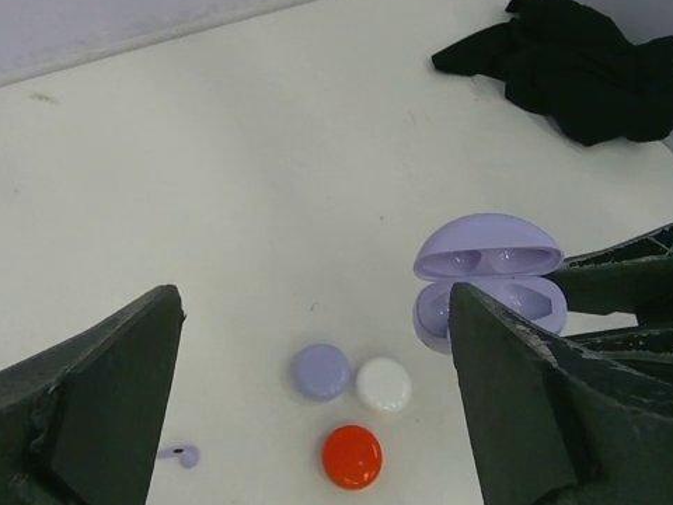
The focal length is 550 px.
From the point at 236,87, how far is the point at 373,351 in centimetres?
34.8

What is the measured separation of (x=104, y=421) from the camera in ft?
0.314

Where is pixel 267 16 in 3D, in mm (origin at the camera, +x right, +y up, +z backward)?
(-91, 311, -701)

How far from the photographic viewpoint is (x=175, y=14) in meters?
0.644

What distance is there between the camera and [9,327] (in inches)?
18.45

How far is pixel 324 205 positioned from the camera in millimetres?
574

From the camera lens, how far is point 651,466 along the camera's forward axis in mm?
61

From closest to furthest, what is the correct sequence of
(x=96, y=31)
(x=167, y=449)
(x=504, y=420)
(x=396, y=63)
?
(x=504, y=420) → (x=167, y=449) → (x=96, y=31) → (x=396, y=63)

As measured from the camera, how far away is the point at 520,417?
0.099 m

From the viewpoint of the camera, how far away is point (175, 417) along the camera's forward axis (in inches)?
17.88

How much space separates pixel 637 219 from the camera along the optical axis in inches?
24.61

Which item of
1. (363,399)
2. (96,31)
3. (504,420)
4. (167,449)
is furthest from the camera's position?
(96,31)

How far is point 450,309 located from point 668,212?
60.5cm

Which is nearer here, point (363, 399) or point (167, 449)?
point (167, 449)

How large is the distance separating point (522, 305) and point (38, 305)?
0.447 metres

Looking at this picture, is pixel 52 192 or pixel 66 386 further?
pixel 52 192

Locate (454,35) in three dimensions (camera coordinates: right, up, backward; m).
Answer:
(0.161, 0.295, -0.733)

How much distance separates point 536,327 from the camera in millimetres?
112

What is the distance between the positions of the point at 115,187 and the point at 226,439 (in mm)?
276

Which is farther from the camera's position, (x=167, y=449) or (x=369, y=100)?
(x=369, y=100)

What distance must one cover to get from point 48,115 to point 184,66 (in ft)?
0.535

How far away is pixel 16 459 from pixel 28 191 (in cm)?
54.4

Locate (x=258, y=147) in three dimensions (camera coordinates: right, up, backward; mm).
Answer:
(-86, 116, -599)
